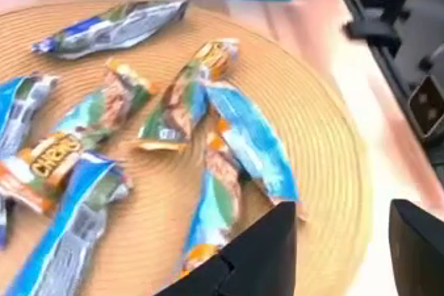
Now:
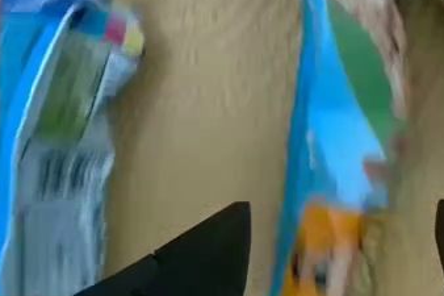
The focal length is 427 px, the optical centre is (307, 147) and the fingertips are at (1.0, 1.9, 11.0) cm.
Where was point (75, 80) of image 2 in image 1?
[103, 190]
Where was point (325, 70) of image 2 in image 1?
[208, 198]
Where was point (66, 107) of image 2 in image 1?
[96, 198]
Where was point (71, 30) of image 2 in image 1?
[108, 173]
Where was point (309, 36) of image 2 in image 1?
[203, 186]
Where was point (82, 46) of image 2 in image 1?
[110, 179]
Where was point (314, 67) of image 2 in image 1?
[203, 198]
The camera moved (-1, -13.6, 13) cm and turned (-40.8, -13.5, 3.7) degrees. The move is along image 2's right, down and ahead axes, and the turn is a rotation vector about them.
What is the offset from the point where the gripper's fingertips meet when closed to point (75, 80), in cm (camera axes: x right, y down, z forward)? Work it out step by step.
Match in image 1: (103, 190)
Lens distortion: small
Without the rotation = (103, 190) rotated by (40.8, 13.5, -3.7) degrees = (186, -129)
Shift in y = -129 − 80 = -209 px
Pixels from centre = -129 − 147 = -276 px
Depth = (focal length × move down − pixels from centre × move ahead) / shift = (427 × (-13.6) − (-276) × 13) / (-209) = (-5807.2 − (-3588)) / (-209) = -2219.2 / (-209) = 10.6 cm
Right of the camera = (x − centre x) × depth / focal length = (75 − 307) × 10.6 / 427 = -5.8 cm
Down from the camera = (y − centre y) × depth / focal length = (80 − 147) × 10.6 / 427 = -1.7 cm
Offset = (right, down, depth) − fingertips = (-5.8, -1.7, 10.6) − (1.0, 1.9, 11.0) = (-6.8, -3.6, -0.4) cm
Would closing now pinch that exact spot? no
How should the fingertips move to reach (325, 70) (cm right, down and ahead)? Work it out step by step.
Match in image 1: (208, 198)
Lens distortion: small
Without the rotation = (208, 198) rotated by (40.8, 13.5, -3.7) degrees = (299, -134)
Shift in y = -134 − 70 = -204 px
Pixels from centre = -134 − 147 = -281 px
Depth = (focal length × move down − pixels from centre × move ahead) / shift = (427 × (-13.6) − (-281) × 13) / (-204) = (-5807.2 − (-3653)) / (-204) = -2154.2 / (-204) = 10.6 cm
Right of the camera = (x − centre x) × depth / focal length = (325 − 307) × 10.6 / 427 = 0.4 cm
Down from the camera = (y − centre y) × depth / focal length = (70 − 147) × 10.6 / 427 = -1.9 cm
Offset = (right, down, depth) − fingertips = (0.4, -1.9, 10.6) − (1.0, 1.9, 11.0) = (-0.6, -3.8, -0.4) cm
Would closing now pinch that exact spot? no
